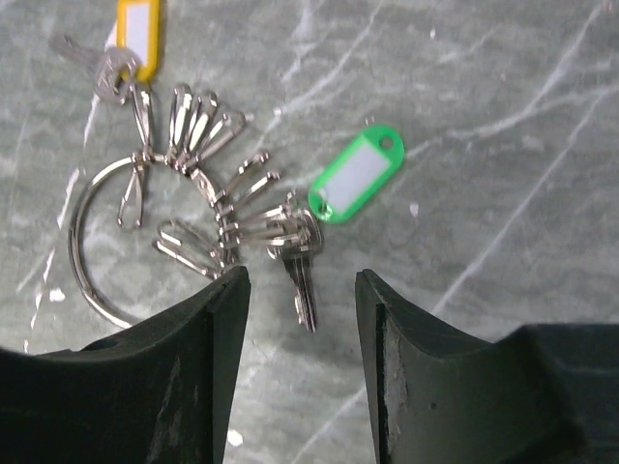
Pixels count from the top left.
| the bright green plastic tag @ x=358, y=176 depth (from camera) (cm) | 16.2 |
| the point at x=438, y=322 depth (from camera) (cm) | 9.0 |
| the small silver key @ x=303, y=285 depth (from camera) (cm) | 16.7 |
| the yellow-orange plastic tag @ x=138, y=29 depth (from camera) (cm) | 17.8 |
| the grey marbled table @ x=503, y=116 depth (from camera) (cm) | 15.6 |
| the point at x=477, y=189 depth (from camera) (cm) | 15.8 |
